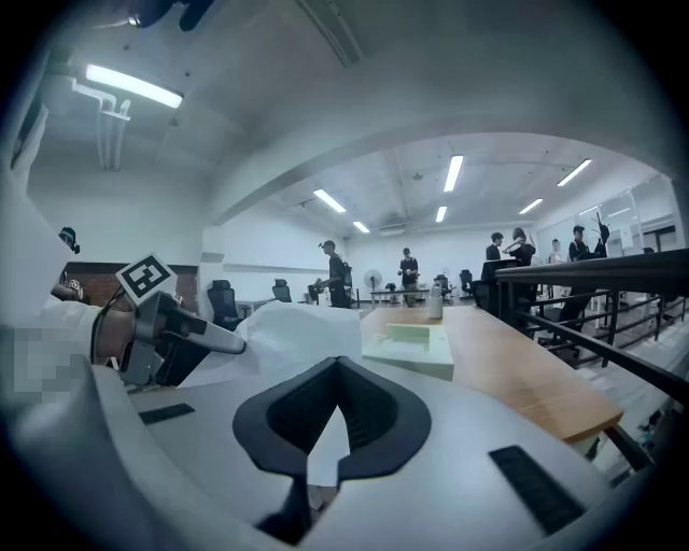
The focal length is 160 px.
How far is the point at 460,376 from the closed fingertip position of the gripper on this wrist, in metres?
0.417

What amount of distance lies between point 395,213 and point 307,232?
10.189ft

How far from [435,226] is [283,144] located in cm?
569.7

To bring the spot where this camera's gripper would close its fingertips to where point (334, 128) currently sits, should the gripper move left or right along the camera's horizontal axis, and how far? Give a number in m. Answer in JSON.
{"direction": "left", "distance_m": 0.076}

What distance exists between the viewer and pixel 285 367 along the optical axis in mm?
211

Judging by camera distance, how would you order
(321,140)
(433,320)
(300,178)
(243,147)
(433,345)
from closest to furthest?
(433,345)
(433,320)
(321,140)
(300,178)
(243,147)

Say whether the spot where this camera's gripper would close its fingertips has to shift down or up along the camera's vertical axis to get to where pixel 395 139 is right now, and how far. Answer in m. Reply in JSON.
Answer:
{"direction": "up", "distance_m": 1.172}

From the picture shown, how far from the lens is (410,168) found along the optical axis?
3.222 m

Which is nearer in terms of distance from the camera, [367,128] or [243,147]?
[367,128]

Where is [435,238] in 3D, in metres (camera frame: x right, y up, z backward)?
(3.393, 1.362, -5.461)

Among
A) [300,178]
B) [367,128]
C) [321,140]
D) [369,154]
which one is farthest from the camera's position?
[369,154]

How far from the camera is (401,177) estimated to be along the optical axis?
3352 mm

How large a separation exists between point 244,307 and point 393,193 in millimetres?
4426

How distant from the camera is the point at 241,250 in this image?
287.3 cm

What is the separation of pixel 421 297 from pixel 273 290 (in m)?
4.822

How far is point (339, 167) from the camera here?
9.702 ft

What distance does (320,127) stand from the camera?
1263 millimetres

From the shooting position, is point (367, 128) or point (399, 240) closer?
point (367, 128)

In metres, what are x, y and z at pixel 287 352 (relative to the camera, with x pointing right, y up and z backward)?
(-0.083, -0.117, -0.225)

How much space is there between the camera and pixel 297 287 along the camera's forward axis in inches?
165.25

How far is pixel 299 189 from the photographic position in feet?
11.207

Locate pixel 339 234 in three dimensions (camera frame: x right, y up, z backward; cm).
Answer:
(-14.5, 159.3, -616.5)

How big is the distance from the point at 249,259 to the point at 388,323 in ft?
10.102

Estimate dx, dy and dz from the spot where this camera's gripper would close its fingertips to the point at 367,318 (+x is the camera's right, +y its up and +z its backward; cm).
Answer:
(16.7, -22.9, -93.9)

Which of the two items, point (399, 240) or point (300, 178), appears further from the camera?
point (399, 240)

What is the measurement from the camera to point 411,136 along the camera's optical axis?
3.360 feet

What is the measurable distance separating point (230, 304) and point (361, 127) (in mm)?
2993
